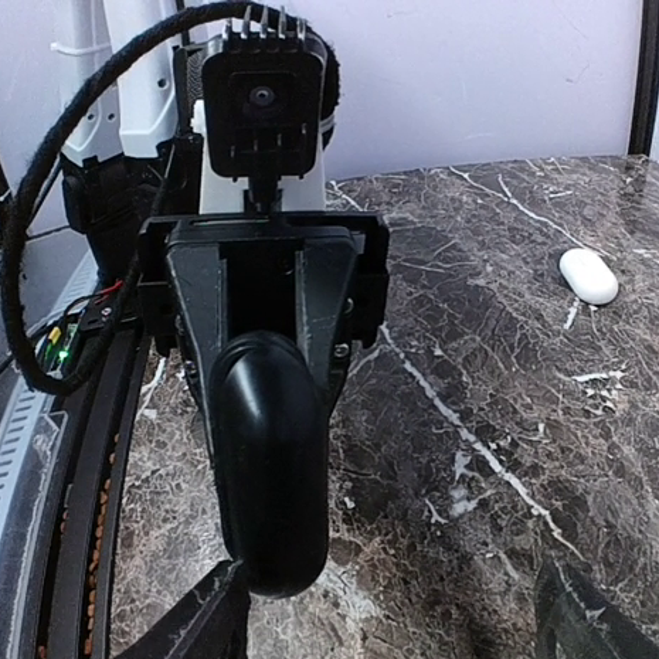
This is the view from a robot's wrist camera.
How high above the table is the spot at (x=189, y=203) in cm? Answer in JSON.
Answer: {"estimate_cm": 12.6}
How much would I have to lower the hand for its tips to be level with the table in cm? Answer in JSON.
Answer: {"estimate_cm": 12.5}
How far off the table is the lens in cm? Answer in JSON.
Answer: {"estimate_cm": 22.5}
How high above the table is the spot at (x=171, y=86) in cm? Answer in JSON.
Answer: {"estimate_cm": 19.3}
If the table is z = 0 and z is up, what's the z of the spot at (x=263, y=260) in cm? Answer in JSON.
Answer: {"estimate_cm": 14.0}
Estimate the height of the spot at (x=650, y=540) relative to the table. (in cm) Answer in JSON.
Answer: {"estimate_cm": 0.0}
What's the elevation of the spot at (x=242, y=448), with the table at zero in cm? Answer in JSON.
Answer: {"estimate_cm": 14.4}
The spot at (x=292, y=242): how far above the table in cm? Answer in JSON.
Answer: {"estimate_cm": 14.6}
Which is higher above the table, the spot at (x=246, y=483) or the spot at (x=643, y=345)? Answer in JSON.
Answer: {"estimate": "spot at (x=246, y=483)"}
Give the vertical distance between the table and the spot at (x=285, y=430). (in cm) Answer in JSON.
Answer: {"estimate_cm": 14.6}
